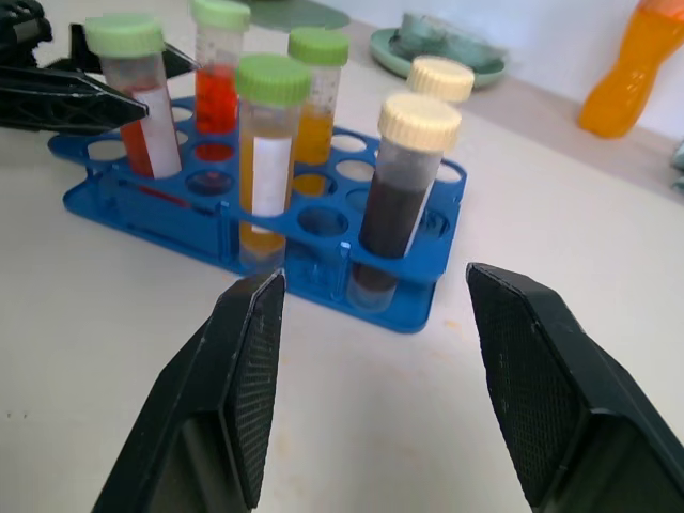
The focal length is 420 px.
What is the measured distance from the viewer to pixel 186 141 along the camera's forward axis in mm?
273

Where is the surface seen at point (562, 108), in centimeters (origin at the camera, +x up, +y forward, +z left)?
(19.8, 56.9, -30.1)

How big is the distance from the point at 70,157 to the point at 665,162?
58.1cm

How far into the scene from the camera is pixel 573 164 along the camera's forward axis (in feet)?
1.467

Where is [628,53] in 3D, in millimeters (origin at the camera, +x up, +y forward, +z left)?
(220, 461, -317)

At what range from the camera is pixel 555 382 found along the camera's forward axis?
2.51 inches

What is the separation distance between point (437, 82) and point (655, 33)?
38.3cm

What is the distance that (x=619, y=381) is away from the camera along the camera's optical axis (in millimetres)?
61

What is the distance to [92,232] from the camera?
266 mm

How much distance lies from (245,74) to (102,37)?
66 millimetres

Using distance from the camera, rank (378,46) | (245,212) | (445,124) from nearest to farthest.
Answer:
(445,124), (245,212), (378,46)

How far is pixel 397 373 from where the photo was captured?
22.1 cm

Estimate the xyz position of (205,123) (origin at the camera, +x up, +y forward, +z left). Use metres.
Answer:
(0.087, 0.280, 0.089)

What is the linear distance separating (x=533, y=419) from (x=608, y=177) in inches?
17.76

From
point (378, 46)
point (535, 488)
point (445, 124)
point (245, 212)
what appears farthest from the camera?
point (378, 46)

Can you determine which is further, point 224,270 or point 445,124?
point 224,270

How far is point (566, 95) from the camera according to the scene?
0.594 metres

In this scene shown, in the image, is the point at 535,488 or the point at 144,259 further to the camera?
the point at 144,259

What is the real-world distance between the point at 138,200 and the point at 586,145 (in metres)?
0.483

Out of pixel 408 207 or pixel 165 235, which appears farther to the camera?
pixel 165 235

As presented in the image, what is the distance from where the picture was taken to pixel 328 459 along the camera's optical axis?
0.182 meters

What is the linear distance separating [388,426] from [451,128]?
0.137m

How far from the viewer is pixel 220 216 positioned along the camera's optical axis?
23.3 centimetres
